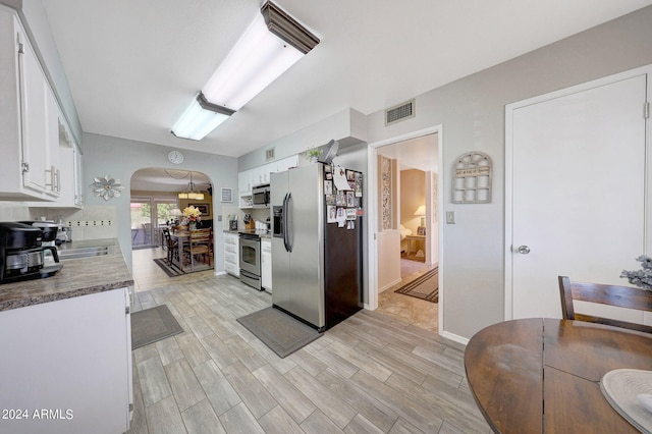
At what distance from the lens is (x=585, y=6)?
1418 mm

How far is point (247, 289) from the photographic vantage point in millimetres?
3785

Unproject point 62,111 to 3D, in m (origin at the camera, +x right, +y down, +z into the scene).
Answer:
(-2.26, -0.91, 1.93)

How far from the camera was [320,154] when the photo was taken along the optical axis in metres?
2.75

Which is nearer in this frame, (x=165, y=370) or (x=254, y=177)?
(x=165, y=370)

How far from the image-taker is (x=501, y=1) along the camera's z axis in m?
1.36

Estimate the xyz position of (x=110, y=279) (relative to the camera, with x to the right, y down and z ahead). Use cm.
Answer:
(-123, 36, 129)

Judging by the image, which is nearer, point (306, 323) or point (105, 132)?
point (306, 323)

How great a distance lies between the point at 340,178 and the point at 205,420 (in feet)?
7.54

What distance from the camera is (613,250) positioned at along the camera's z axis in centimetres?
157

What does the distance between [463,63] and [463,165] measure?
0.87 meters

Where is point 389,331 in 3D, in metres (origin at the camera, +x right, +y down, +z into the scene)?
(0.70, 1.25, 2.46)

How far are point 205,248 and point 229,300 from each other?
269 centimetres

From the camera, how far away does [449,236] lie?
7.48ft

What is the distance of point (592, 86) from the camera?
5.25 ft

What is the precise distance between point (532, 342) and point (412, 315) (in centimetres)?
207

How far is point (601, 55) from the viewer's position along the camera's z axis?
1580 mm

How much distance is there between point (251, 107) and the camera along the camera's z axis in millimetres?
2689

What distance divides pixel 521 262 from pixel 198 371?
2868 mm

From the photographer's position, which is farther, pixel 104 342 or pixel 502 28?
pixel 502 28

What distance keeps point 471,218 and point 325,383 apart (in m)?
1.93

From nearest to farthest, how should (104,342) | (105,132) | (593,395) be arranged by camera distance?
(593,395) → (104,342) → (105,132)

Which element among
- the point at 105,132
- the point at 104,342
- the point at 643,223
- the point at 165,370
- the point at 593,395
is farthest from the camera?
the point at 105,132
